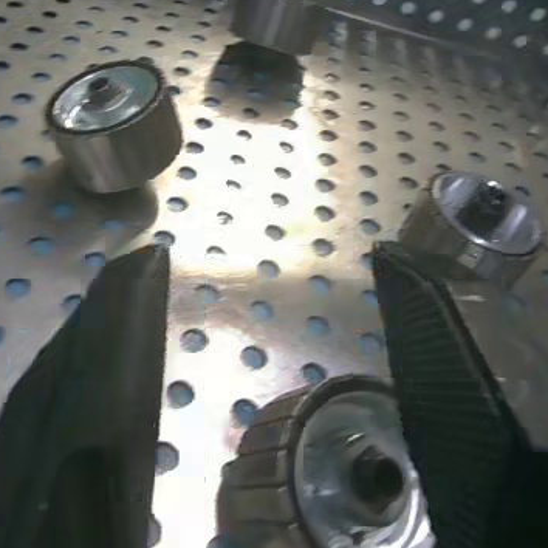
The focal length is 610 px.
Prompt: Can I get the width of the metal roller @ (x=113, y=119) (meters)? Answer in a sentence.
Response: To fit around the metal roller @ (x=113, y=119), the fingers should spread 0.034 m.

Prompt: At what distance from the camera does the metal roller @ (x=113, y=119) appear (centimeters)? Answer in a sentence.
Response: Seen from the camera, the metal roller @ (x=113, y=119) lies at a depth of 16.7 cm.

